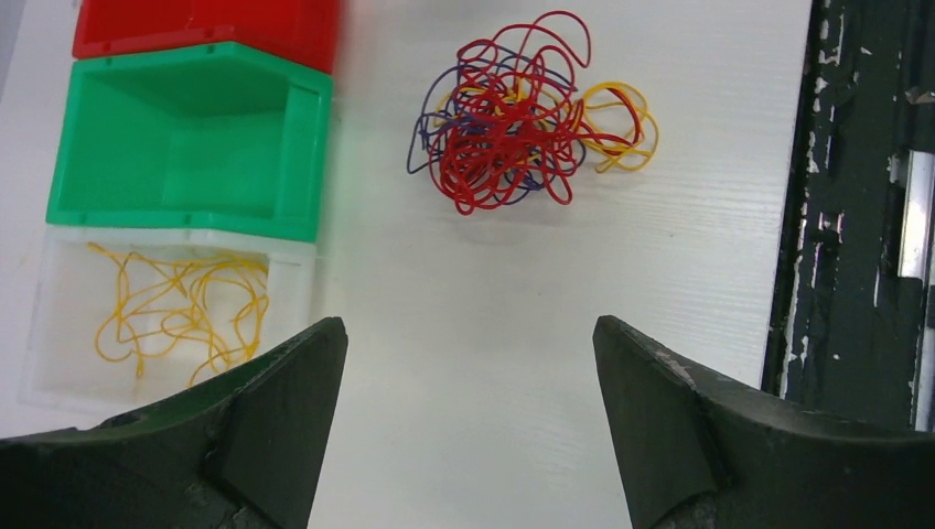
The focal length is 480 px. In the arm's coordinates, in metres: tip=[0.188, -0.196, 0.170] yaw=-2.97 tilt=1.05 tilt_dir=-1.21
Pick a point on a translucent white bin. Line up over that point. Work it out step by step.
Translucent white bin: at (76, 382)
Where the gripper would land: (552, 328)
Error right in the picture ~ -0.320 m
Error up in the picture ~ -0.035 m
Picture right, in the arm's axes = (cos(yaw), sin(yaw)) = (cos(-2.97), sin(-2.97)) = (-0.985, -0.171)
Picture up, in the arm's axes = (-sin(yaw), cos(yaw)) = (0.171, -0.985)
Move = error right * picture right + error up * picture up = -0.320 * (-0.985, -0.171) + (-0.035) * (0.171, -0.985) = (0.309, 0.089) m
New position = tip + move = (0.188, -0.196) + (0.309, 0.089) = (0.497, -0.107) m
Distance to move = sqrt(0.309**2 + 0.089**2) = 0.322 m
Lined up before the move (within 0.02 m)? 0.322 >= 0.02, so no
